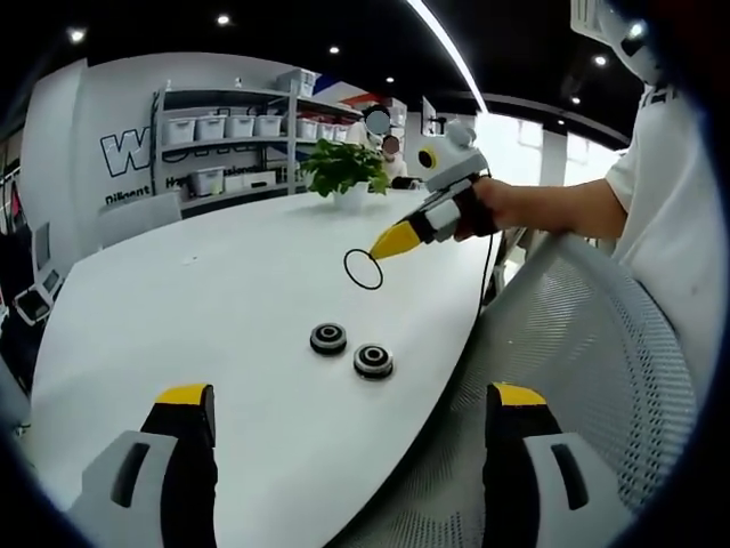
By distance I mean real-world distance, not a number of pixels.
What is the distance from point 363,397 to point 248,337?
16.9 cm

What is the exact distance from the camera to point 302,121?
231.6 centimetres

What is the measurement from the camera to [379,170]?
2.992ft

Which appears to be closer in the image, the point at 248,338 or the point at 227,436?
the point at 227,436

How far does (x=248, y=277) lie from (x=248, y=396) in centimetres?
27.3

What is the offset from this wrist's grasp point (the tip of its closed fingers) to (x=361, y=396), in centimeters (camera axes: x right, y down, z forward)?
(-0.4, 6.0, 10.6)

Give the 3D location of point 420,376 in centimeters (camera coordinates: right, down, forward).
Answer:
(6.6, 10.8, 24.7)

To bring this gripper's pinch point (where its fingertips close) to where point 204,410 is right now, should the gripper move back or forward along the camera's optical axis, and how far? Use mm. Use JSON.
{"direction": "back", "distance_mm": 44}

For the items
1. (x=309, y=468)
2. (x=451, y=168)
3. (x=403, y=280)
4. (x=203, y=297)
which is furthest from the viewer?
(x=403, y=280)

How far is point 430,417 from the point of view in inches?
8.01

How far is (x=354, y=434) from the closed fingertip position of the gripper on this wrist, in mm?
105

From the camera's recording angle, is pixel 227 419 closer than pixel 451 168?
Yes

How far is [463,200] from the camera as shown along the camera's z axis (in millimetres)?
230

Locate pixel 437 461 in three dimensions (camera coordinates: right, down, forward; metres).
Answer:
(0.066, 0.157, 0.156)

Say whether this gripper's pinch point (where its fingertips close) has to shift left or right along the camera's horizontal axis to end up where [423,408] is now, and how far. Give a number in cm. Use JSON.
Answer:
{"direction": "right", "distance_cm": 5.9}

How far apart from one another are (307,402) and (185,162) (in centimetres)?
278.6

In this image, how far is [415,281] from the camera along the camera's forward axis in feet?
1.47

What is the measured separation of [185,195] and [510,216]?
275.0cm

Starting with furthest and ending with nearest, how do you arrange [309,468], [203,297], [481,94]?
[481,94]
[203,297]
[309,468]

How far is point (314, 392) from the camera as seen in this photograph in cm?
22.3

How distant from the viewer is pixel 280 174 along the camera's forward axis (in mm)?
2654

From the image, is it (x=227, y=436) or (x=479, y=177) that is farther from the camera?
(x=479, y=177)

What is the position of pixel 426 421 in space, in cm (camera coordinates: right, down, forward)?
(6.2, 13.7, 19.6)

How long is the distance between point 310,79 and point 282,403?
333.1cm

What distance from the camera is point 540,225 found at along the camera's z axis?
0.25 m

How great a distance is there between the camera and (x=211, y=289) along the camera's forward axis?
1.254 feet

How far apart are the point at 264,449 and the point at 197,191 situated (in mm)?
2482
